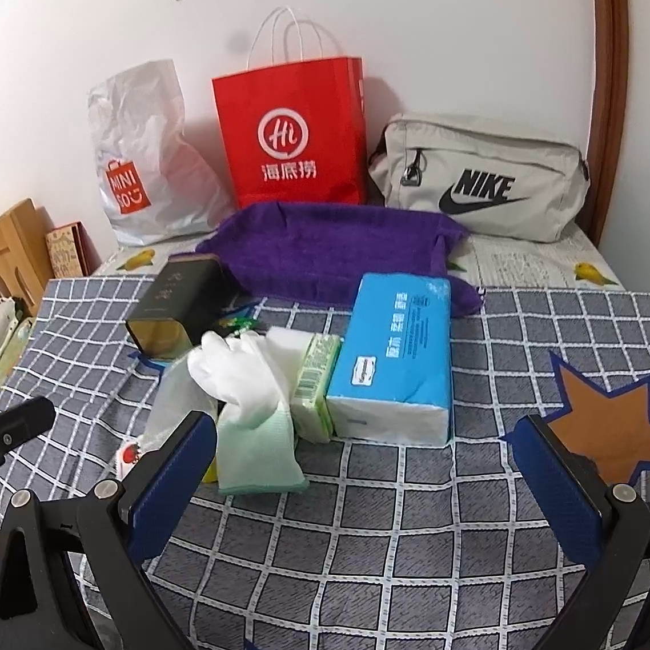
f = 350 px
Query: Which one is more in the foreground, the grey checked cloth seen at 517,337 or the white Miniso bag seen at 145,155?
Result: The grey checked cloth
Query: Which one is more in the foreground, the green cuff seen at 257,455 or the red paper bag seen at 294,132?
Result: The green cuff
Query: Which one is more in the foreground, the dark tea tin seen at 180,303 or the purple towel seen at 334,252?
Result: The dark tea tin
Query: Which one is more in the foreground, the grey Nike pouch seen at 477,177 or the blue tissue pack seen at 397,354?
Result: The blue tissue pack
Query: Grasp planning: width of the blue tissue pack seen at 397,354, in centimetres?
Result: 8.5 centimetres
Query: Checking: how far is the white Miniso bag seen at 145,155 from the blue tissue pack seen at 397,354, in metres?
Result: 0.499 metres
